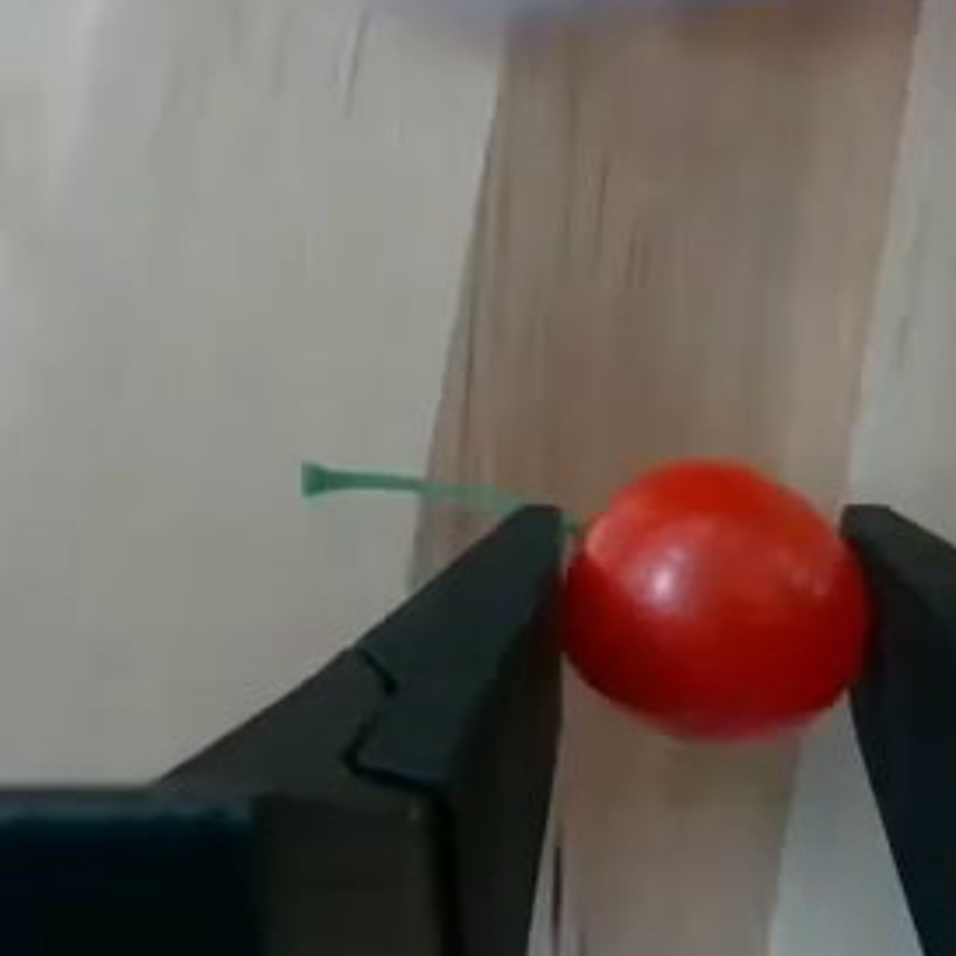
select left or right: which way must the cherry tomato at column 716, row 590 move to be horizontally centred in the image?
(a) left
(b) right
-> (a)
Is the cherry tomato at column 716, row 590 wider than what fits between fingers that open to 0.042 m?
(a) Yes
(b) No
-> (b)
